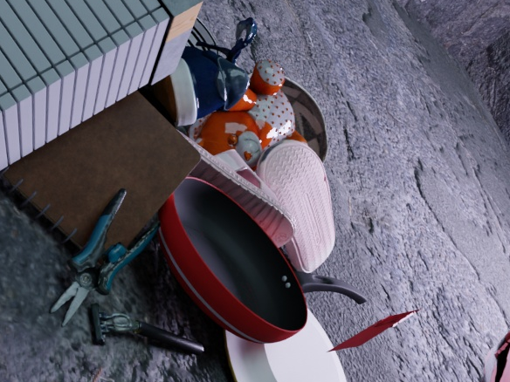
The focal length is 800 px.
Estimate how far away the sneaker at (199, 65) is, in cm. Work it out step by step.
Opposite edges: (152, 86), (250, 44)
Actual size parallel to the image plane ≈ 13.6 cm
Size in pixels = √((250 - 152)² + (86 - 44)²) = 107 px
Distance = focal length × actual size / size in pixels = 800 × 13.6 / 107 = 101.7 cm
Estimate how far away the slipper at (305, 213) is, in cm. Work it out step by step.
Opposite edges: (280, 141), (323, 263)
Actual size parallel to the image plane ≈ 17.6 cm
Size in pixels = √((323 - 280)² + (263 - 141)²) = 129 px
Distance = focal length × actual size / size in pixels = 800 × 17.6 / 129 = 109.1 cm
